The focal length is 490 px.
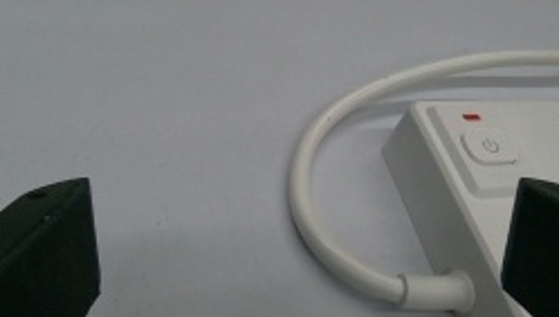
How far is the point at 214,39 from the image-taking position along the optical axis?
0.697 ft

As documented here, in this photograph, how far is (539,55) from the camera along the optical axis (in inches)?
8.38

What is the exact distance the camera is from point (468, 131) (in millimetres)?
165

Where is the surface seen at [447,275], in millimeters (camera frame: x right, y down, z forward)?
(50, 35, 144)

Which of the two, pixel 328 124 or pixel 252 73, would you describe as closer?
pixel 328 124

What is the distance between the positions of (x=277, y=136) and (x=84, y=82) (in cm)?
7.4

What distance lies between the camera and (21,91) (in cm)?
17.1

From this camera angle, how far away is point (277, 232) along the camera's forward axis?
15.5 centimetres

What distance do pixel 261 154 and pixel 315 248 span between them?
0.043 meters

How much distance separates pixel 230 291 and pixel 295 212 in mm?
34

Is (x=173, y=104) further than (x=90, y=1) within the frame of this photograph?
No

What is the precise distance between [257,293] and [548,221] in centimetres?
8.1

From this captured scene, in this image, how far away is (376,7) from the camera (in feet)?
0.841

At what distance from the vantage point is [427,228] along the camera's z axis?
0.530 ft

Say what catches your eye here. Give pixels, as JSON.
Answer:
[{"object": "cable", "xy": [301, 187]}]

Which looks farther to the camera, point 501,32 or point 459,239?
point 501,32

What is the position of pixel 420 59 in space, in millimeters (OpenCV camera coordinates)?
(67, -46, 235)

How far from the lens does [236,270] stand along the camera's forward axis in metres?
0.144
